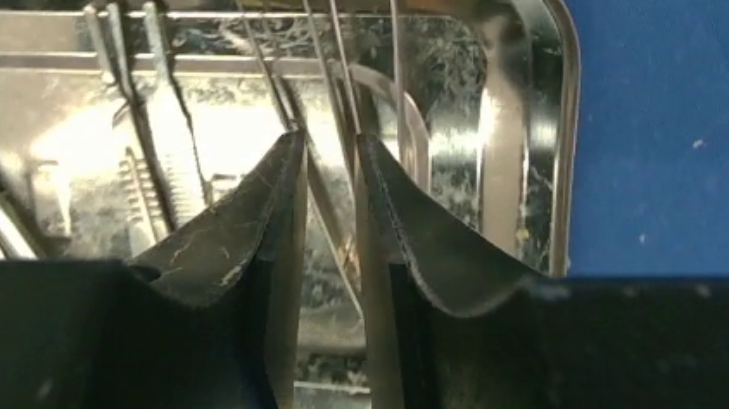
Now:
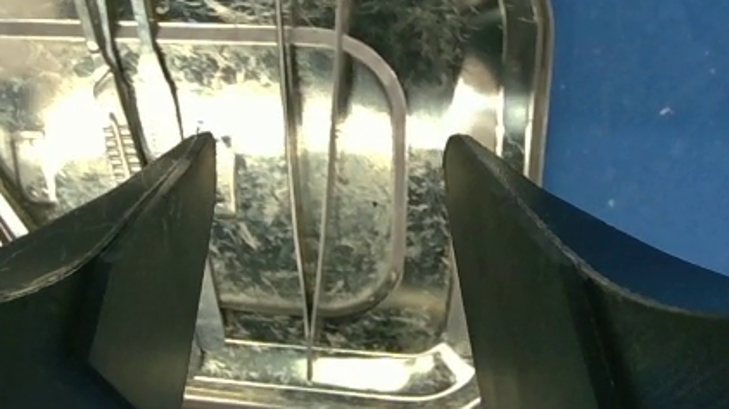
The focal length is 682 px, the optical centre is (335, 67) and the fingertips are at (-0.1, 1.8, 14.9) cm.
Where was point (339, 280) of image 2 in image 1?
[359, 317]
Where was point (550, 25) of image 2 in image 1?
[576, 55]
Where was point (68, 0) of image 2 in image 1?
[84, 33]
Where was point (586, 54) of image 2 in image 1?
[614, 85]
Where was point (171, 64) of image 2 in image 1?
[188, 98]
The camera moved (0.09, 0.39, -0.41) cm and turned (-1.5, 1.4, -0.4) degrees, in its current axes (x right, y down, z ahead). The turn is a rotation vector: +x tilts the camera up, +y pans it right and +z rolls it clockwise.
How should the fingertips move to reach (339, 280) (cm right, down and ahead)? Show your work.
Same point in image 1: (359, 317)
Lens distortion: small
Without the rotation = (359, 317) rotated by (1.5, -1.4, 0.4) degrees = (341, 297)
Shift in y = 297 - 280 = 17 px
Pixels from centre = 297 - 67 = 230 px
Depth = (focal length * move down - pixels from centre * move ahead) / shift = (682 * 0.39 - 230 * (-0.41)) / 17 = (265.98 - (-94.3)) / 17 = 360.28 / 17 = 21.2 cm
Right of the camera = (x - centre x) * depth / focal length = (339 - 335) * 21.2 / 682 = 0.1 cm
Down from the camera = (y - centre y) * depth / focal length = (280 - 67) * 21.2 / 682 = 6.6 cm
Offset = (right, down, depth) - fingertips = (0.1, 6.6, 21.2) - (-0.1, 1.8, 14.9) = (0.2, 4.8, 6.3) cm
Between the fingers? no
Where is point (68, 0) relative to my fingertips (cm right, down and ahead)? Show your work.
Same point in image 1: (84, 33)
Lens distortion: small
Without the rotation = (84, 33) rotated by (1.5, -1.4, 0.4) degrees = (65, 13)
Shift in y = 13 - 0 = 13 px
Pixels from centre = 13 - 67 = -54 px
Depth = (focal length * move down - pixels from centre * move ahead) / shift = (682 * 0.39 - (-54) * (-0.41)) / 13 = (265.98 - 22.14) / 13 = 243.84 / 13 = 18.8 cm
Right of the camera = (x - centre x) * depth / focal length = (68 - 335) * 18.8 / 682 = -7.4 cm
Down from the camera = (y - centre y) * depth / focal length = (0 - 67) * 18.8 / 682 = -1.8 cm
Offset = (right, down, depth) - fingertips = (-7.4, -1.8, 18.8) - (-0.1, 1.8, 14.9) = (-7.3, -3.6, 3.9) cm
Between the fingers? no
